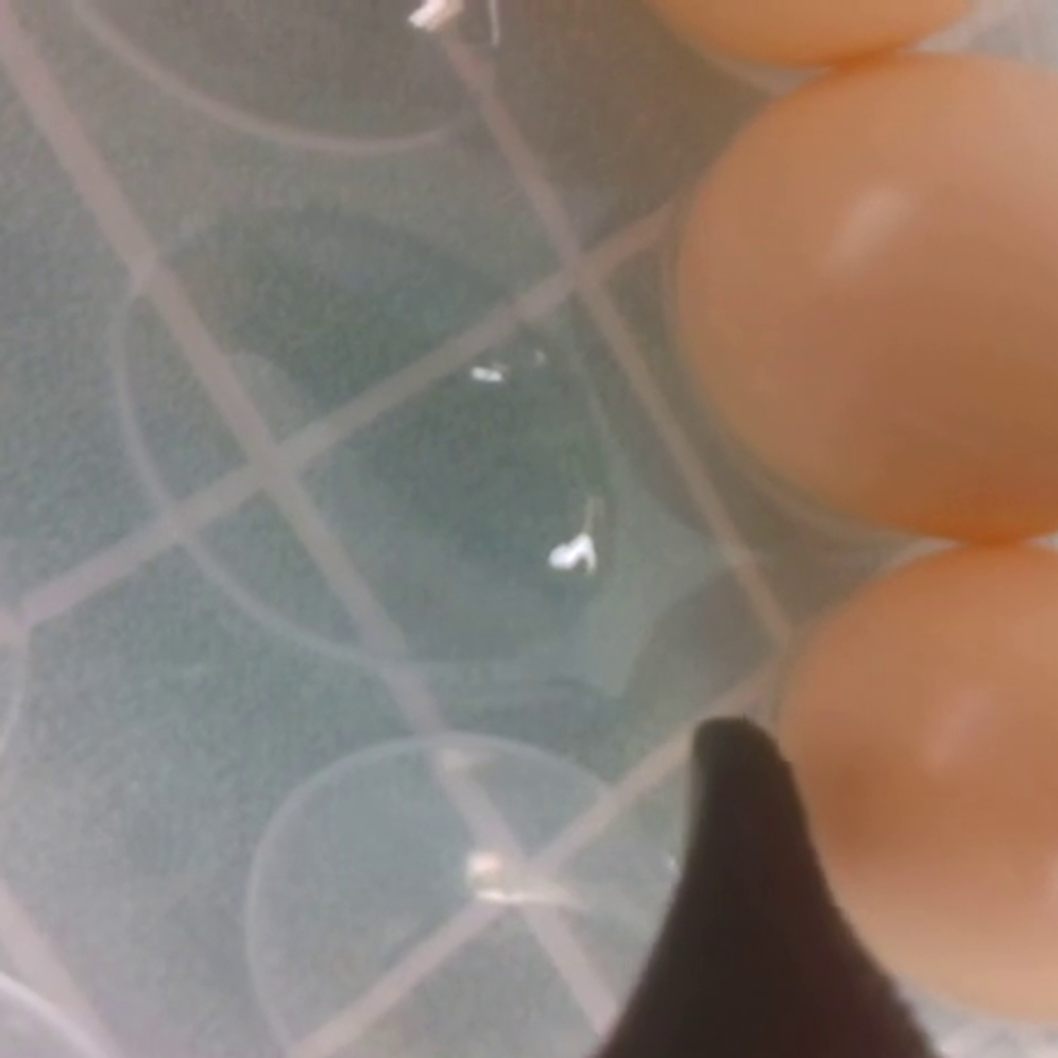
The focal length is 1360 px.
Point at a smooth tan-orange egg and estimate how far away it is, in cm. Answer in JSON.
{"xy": [961, 288], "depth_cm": 12.3}
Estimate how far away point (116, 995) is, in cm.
12.2
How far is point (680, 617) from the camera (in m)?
0.147
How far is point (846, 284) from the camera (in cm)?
12.5
